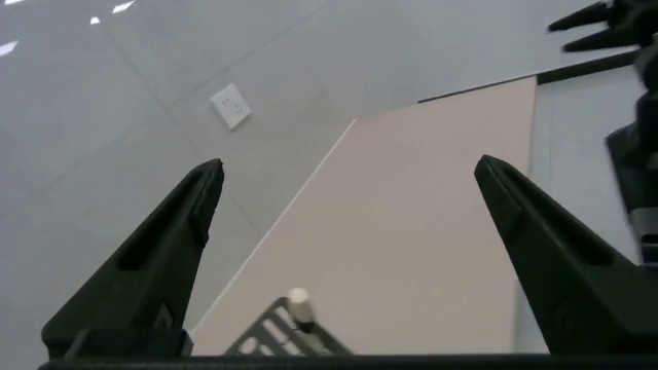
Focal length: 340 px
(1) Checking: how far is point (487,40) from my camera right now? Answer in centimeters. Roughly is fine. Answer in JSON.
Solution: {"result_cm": 195}
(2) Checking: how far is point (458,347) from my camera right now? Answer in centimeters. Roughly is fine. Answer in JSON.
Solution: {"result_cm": 44}
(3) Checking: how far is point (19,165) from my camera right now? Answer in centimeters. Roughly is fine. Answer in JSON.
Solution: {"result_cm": 52}
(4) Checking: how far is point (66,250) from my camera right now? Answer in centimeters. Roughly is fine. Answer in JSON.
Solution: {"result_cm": 55}
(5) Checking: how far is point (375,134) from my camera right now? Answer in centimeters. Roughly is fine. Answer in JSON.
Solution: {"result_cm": 117}
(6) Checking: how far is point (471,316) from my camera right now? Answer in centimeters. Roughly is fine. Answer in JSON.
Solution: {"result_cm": 47}
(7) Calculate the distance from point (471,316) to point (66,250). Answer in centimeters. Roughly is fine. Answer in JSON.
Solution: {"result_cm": 64}
